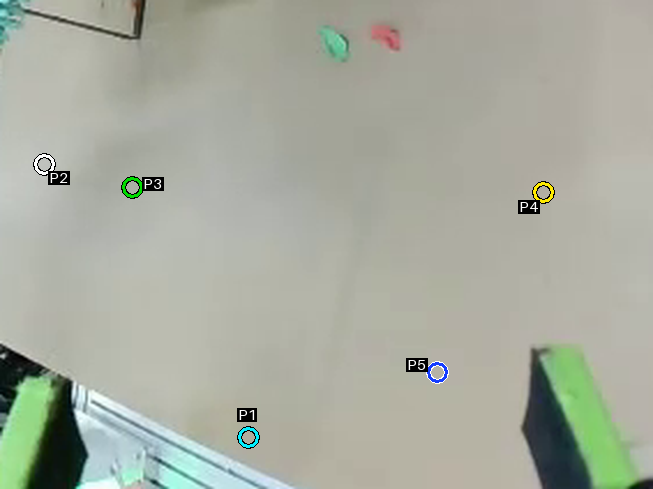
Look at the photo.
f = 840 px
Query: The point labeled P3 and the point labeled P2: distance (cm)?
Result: 21.0 centimeters
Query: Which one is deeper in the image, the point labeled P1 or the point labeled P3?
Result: the point labeled P3
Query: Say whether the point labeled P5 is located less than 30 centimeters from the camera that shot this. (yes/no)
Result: no
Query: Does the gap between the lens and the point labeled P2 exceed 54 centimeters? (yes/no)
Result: yes
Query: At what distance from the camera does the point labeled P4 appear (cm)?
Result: 47.7 centimeters
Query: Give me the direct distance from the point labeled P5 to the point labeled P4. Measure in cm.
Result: 13.2 centimeters
